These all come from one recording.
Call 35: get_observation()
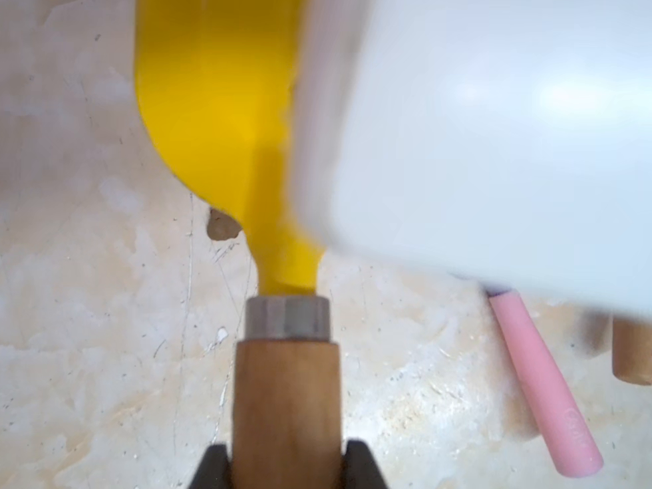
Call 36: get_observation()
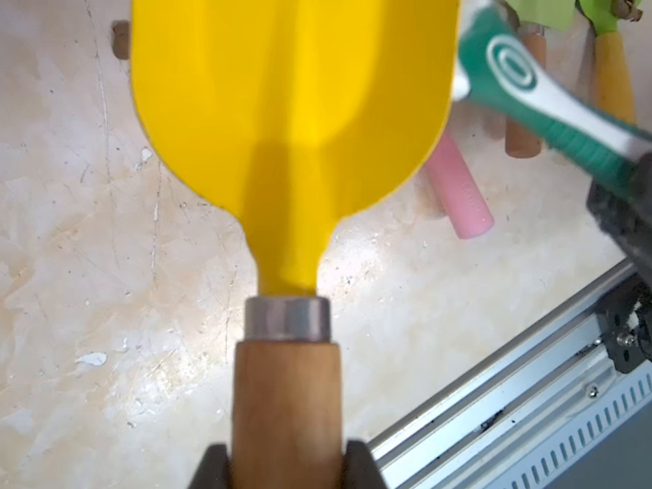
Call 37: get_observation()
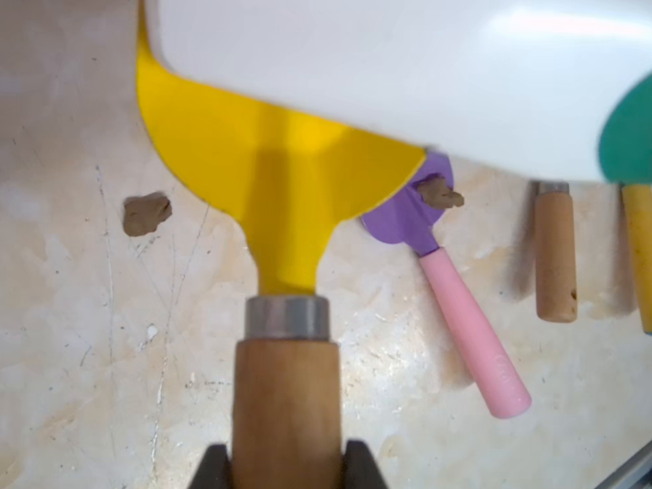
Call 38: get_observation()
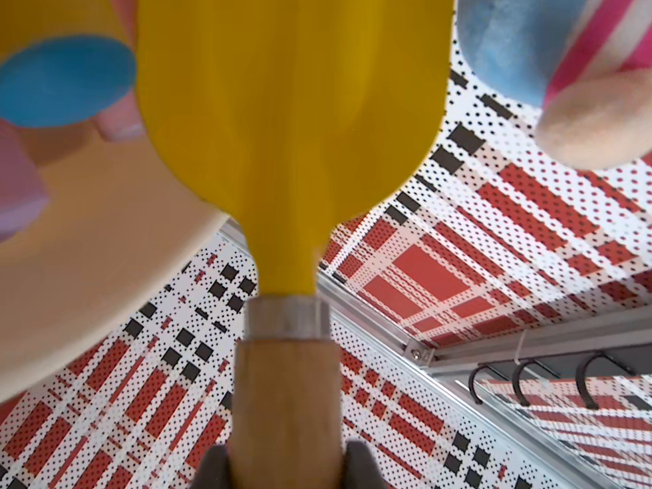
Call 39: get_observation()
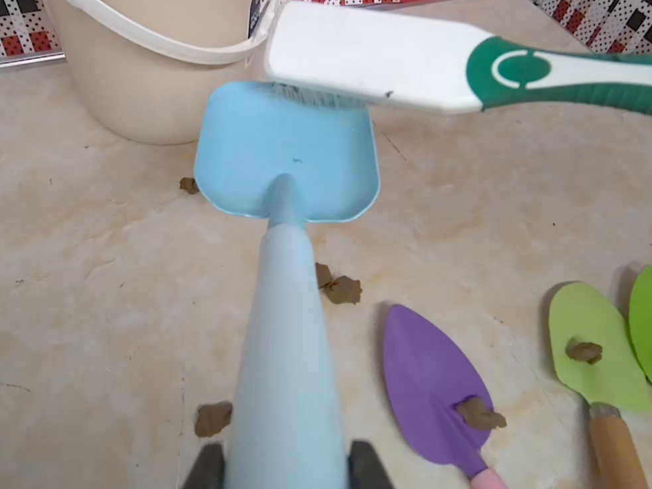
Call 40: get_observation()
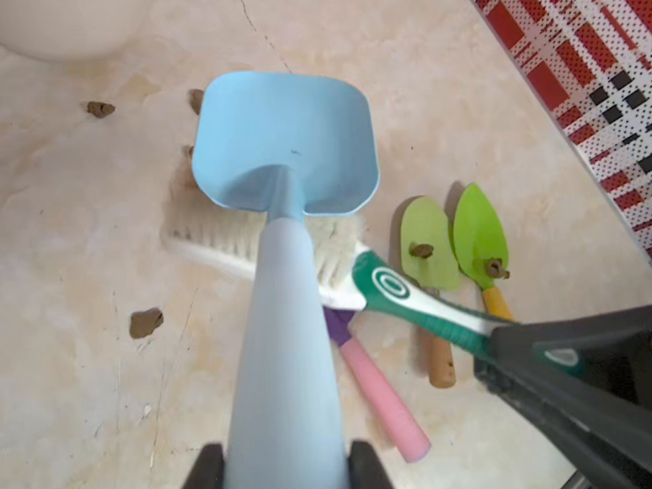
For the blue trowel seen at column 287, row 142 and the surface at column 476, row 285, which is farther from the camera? the surface at column 476, row 285
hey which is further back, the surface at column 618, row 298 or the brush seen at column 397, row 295 the surface at column 618, row 298
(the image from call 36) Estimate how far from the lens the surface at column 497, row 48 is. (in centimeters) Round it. 12cm
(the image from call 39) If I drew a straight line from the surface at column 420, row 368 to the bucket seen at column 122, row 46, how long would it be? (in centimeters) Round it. 31cm
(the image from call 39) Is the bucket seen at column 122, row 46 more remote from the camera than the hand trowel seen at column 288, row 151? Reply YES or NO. YES
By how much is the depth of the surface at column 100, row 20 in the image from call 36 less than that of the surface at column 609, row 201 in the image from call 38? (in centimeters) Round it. 7cm
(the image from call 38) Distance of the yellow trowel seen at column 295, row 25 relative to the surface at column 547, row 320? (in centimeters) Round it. 42cm
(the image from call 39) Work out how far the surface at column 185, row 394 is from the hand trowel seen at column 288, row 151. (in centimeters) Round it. 21cm
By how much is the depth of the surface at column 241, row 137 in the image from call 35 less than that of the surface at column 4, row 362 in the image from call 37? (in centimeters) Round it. 12cm
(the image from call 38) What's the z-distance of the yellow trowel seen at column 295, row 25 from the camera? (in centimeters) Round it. 9cm
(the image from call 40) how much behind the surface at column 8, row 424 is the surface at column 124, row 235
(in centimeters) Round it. 7cm
